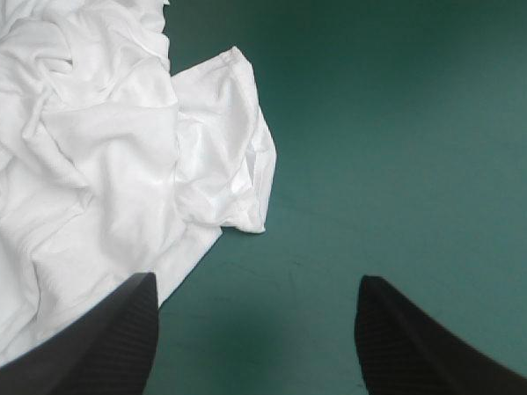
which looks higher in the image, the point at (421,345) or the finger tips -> The finger tips.
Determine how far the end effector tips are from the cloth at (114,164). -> 227 millimeters.
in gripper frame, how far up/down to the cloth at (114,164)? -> 22 millimeters down.
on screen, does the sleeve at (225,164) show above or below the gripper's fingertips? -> Above.
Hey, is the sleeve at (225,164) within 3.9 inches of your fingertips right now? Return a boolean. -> False
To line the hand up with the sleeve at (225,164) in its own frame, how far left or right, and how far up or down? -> 25 millimeters left / 32 millimeters down.
